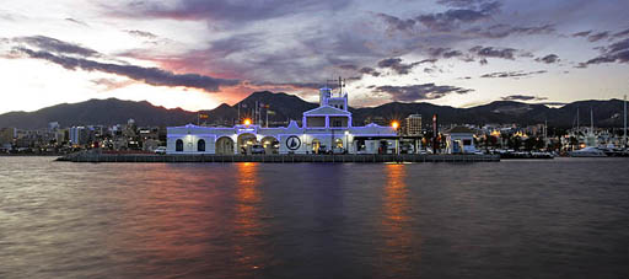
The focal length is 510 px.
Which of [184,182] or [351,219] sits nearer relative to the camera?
[351,219]

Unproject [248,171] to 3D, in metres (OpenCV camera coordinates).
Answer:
(-7.47, 3.66, 57.83)

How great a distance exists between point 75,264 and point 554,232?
14248 millimetres

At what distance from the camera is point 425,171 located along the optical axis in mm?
55956

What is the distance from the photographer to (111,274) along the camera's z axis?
11.0m

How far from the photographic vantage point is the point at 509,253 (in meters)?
13.1

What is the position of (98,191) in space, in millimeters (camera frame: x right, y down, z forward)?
(-14140, 3398, 33398)

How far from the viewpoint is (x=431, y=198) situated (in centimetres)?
2773

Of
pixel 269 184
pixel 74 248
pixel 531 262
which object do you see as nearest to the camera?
pixel 531 262

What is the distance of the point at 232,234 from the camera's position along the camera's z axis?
16502mm

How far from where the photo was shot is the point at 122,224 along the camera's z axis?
741 inches

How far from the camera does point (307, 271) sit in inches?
445

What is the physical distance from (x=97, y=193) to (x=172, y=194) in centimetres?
494

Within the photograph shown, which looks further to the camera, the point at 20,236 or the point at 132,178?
the point at 132,178

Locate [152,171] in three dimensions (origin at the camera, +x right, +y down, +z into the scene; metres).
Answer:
(-19.13, 3.81, 60.30)

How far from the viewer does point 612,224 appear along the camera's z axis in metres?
18.5

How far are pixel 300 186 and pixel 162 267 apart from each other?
24.1m

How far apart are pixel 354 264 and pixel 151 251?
5.59 m

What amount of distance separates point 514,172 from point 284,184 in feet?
96.9

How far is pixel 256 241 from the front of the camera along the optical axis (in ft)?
49.6

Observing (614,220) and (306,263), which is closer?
(306,263)

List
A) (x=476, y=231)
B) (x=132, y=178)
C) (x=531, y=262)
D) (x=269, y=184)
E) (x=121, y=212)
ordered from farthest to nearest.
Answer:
1. (x=132, y=178)
2. (x=269, y=184)
3. (x=121, y=212)
4. (x=476, y=231)
5. (x=531, y=262)

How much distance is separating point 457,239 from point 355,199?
37.9ft
